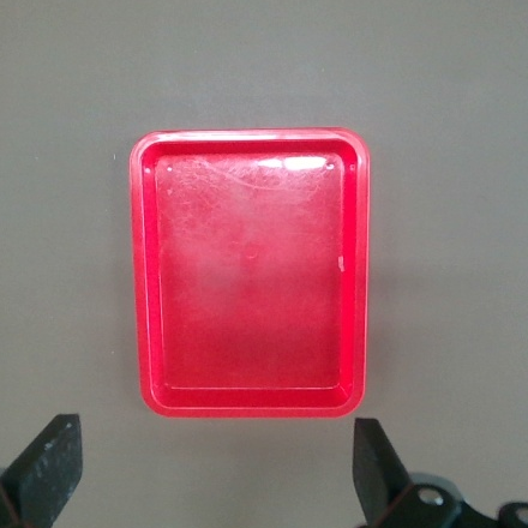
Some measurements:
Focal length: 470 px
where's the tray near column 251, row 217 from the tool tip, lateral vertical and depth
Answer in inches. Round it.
1 inch right, 2 inches up and 15 inches forward.

